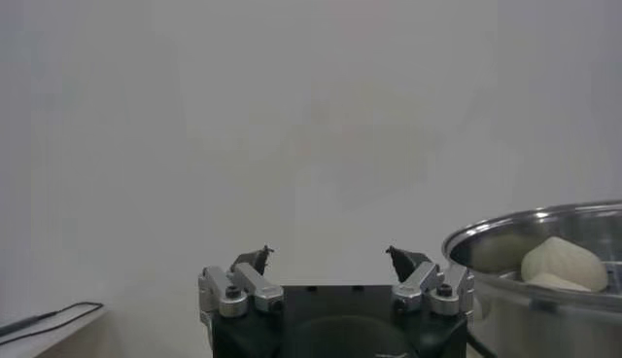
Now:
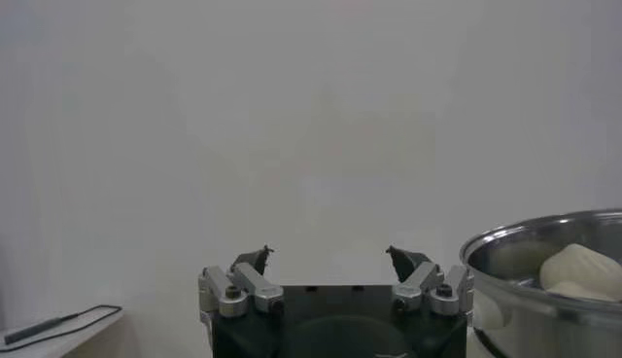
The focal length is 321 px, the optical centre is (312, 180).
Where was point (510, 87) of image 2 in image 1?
[495, 82]
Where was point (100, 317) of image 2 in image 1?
[80, 314]
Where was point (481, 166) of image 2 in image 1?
[466, 161]
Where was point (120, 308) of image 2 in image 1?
[101, 305]
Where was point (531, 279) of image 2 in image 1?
[513, 272]
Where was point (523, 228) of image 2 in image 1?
[505, 221]
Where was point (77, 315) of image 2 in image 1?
[55, 313]
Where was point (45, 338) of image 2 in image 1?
[20, 337]
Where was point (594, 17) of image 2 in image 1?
[575, 15]
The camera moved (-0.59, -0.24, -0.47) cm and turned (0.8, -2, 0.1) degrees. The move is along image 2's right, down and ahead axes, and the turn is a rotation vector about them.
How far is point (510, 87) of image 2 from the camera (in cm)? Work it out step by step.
Same point in image 1: (495, 82)
Lens distortion: small
With the camera's turn undone = (495, 82) rotated by (-0.8, 2, -0.1) degrees = (509, 85)
Shift in y = 85 - 87 = -2 px, too small to triangulate
Depth by eye ≈ 60.6 cm
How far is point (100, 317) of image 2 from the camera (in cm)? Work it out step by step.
Same point in image 1: (80, 314)
Lens distortion: small
With the camera's turn undone = (80, 314) rotated by (-0.8, 2, -0.1) degrees = (96, 316)
Shift in x = 96 - 100 = -4 px, too small to triangulate
Depth by eye ≈ 60.5 cm
